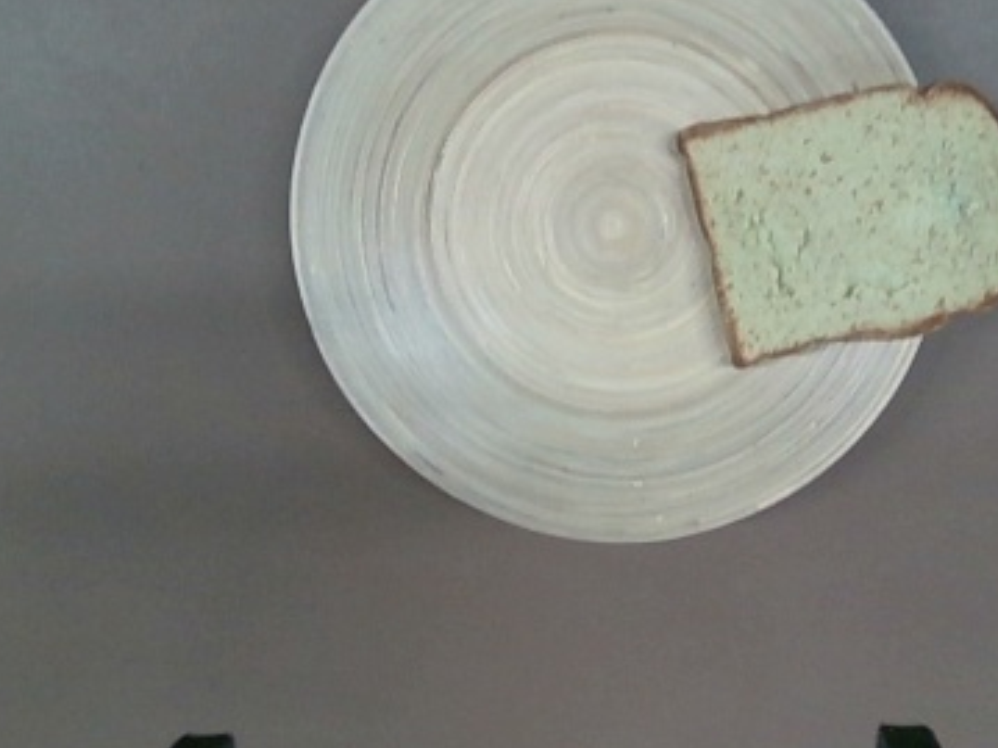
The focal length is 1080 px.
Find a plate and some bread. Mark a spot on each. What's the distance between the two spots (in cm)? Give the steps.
Plate: pixel (501, 259), depth ≈ 52.9 cm
Bread: pixel (860, 212), depth ≈ 47.7 cm
Gap in the image plane ≈ 16.6 cm
Depth gap = 52.9 - 47.7 = 5.2 cm
Distance = √(gap in the image plane² + depth gap²) = √(16.6² + 5.2²) = 17.4 cm
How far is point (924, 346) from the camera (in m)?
0.544
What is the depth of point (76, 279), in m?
0.544
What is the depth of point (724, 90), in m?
0.505
